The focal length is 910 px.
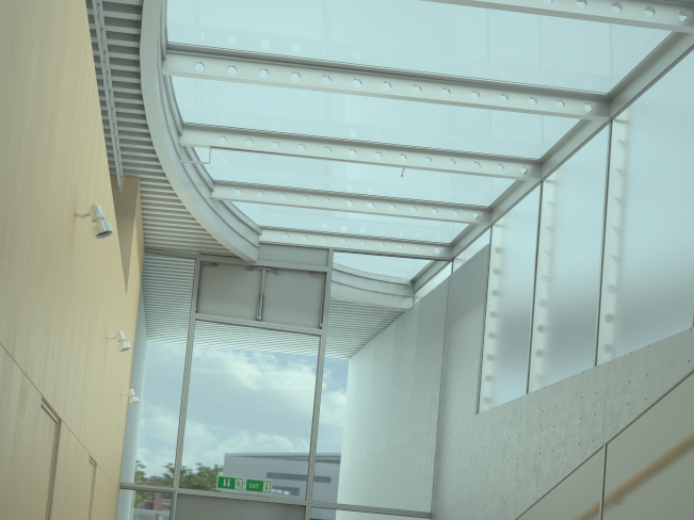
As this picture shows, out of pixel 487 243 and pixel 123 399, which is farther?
pixel 487 243

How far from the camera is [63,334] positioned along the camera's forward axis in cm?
515

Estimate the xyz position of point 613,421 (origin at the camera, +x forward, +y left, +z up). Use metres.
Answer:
(8.43, -2.49, -1.49)

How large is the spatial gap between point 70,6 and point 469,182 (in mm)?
8188

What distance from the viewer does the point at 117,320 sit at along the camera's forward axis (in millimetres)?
9401

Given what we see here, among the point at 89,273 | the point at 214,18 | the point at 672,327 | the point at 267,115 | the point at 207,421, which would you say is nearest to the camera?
the point at 89,273

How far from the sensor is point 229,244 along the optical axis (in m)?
13.2

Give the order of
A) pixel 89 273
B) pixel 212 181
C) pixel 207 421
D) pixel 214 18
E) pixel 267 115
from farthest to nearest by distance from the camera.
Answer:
1. pixel 207 421
2. pixel 212 181
3. pixel 267 115
4. pixel 214 18
5. pixel 89 273

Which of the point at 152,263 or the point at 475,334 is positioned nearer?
the point at 475,334

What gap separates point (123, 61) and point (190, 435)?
247 inches

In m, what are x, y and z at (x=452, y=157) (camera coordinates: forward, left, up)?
(11.38, -1.24, 1.16)

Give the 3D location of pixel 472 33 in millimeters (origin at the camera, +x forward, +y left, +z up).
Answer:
(8855, -1114, 1940)

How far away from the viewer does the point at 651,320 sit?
27.0 ft

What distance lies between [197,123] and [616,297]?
4.97 metres

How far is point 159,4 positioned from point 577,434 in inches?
215

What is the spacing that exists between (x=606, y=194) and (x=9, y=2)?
24.5 feet

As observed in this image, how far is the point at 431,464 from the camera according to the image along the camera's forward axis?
44.9 ft

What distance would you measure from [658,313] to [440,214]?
5.21m

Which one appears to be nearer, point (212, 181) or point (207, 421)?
point (212, 181)

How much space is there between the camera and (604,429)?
8552mm

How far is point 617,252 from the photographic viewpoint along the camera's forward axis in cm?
915

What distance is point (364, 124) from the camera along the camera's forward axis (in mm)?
10676

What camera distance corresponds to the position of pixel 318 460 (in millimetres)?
13362
